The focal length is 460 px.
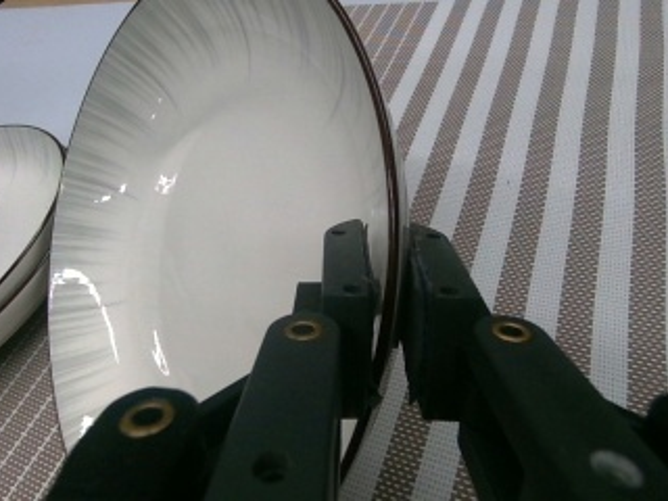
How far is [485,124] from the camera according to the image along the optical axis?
0.761ft

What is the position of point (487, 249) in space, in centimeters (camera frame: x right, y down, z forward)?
(6.4, 0.0, 18.7)

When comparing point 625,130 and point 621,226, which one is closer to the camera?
point 621,226

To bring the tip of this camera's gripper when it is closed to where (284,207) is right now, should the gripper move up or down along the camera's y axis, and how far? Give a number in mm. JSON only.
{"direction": "up", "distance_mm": 20}

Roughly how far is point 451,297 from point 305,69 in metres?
0.09

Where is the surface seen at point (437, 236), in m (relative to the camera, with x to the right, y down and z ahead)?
(0.023, -0.003, 0.099)

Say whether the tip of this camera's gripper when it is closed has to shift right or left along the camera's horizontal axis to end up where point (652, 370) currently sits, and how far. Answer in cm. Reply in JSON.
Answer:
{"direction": "right", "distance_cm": 9.3}

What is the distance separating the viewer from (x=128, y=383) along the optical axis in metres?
0.18

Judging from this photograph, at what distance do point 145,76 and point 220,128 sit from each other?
0.04 metres

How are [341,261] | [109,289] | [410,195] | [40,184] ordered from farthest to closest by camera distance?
[40,184] → [410,195] → [109,289] → [341,261]

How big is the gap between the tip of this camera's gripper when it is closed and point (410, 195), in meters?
0.11

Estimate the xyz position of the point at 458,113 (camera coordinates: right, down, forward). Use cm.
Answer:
(6.7, -7.3, 24.2)

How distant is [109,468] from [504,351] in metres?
0.05

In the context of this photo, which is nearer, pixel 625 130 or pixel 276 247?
pixel 276 247

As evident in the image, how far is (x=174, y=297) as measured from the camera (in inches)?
7.10

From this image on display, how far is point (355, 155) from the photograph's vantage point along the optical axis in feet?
0.39

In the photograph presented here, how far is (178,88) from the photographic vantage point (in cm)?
17.5

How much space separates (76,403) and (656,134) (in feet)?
0.89

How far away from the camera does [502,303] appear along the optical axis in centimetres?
17.1

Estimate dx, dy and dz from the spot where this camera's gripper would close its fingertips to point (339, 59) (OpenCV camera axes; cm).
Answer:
(-1.0, -5.6, 0.5)

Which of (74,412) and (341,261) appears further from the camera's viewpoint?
(74,412)

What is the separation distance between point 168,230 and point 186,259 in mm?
17

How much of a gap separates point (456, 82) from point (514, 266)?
0.13m

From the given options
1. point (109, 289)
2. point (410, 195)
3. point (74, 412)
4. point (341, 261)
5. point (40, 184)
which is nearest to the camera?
point (341, 261)

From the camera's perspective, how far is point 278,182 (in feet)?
0.50

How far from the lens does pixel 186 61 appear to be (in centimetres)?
16.8

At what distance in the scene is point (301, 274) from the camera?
0.14 metres
